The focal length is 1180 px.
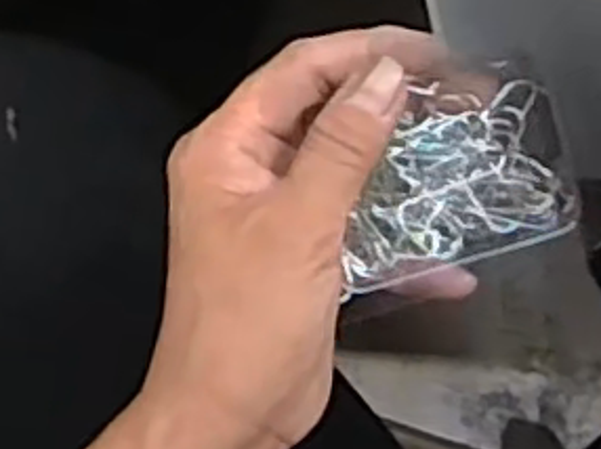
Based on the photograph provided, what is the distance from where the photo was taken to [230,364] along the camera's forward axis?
32.0cm

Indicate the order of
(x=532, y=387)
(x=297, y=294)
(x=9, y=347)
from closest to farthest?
(x=297, y=294), (x=9, y=347), (x=532, y=387)

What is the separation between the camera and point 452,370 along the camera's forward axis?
1.106 metres

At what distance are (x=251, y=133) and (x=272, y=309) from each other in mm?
55

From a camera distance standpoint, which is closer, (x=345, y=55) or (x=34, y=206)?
(x=345, y=55)

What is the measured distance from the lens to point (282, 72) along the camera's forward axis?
34.4cm

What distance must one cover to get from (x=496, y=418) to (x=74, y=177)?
0.652 meters

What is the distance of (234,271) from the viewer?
322 mm

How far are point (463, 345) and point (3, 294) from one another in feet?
2.143

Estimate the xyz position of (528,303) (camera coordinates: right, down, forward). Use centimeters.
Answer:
(21.3, 7.4, 112.0)

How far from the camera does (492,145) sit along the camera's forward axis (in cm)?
35.3

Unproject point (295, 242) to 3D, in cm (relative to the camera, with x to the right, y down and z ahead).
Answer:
(-0.1, 0.5, 31.8)

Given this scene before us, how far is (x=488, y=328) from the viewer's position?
3.662ft

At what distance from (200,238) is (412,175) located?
70 mm

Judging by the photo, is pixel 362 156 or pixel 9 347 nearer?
pixel 362 156

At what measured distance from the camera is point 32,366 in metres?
0.533

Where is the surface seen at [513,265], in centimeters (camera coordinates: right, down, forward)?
(20.1, 3.9, 112.8)

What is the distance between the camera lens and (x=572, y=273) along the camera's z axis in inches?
44.00

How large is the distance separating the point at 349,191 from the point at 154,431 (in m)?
0.086

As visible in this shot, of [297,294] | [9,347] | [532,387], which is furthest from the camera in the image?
[532,387]

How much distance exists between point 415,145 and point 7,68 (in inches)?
9.81

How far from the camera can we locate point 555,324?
111.5 cm

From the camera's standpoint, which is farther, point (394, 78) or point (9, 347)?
point (9, 347)
